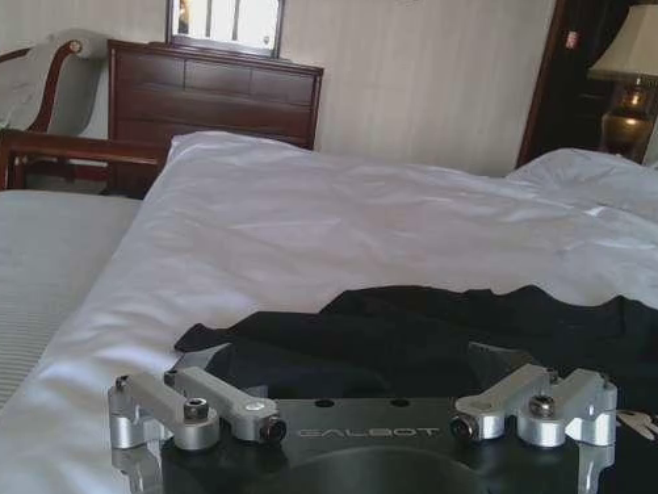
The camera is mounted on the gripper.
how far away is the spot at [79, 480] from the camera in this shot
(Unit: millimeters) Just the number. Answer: 273
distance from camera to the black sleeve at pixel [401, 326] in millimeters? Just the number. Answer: 459
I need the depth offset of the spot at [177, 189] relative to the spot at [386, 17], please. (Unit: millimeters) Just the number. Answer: -2372
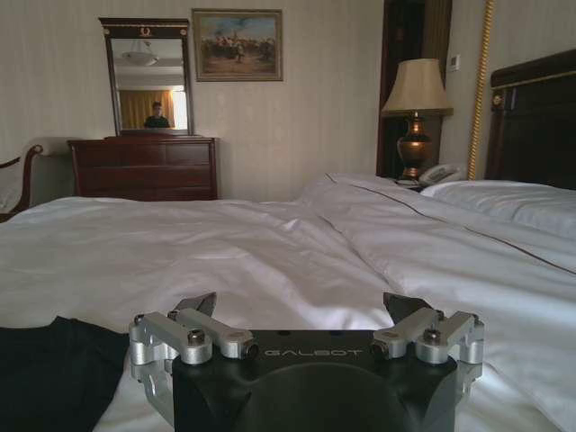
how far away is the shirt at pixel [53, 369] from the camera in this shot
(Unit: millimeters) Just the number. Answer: 416
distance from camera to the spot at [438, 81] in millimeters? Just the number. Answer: 2055
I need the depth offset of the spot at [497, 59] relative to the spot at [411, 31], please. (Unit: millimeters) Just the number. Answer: -1333
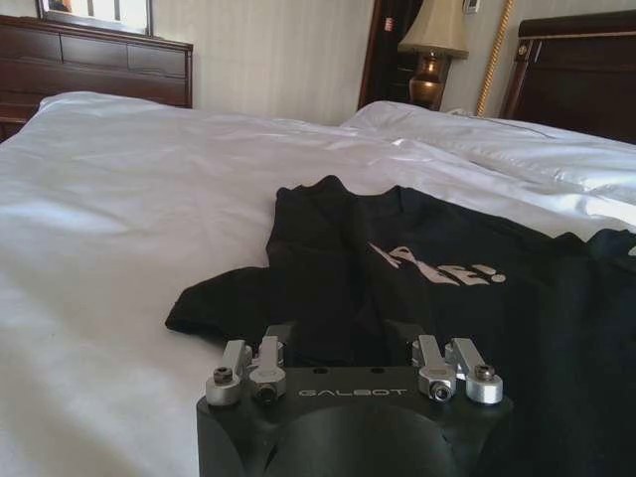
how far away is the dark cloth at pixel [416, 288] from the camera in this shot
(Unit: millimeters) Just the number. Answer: 303
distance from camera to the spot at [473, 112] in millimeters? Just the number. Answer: 2424
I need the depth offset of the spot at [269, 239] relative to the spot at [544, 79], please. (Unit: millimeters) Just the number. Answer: -1567
